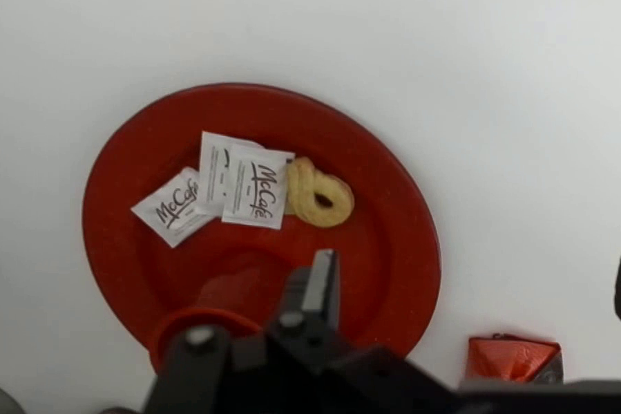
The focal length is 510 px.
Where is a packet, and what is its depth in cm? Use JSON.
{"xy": [166, 210], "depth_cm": 37.3}
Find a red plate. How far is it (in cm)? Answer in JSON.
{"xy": [224, 271], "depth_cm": 38.2}
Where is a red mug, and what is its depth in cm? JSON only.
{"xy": [193, 316], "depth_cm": 31.6}
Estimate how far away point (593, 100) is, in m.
0.314
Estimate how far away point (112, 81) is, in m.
0.344
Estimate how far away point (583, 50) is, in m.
0.303
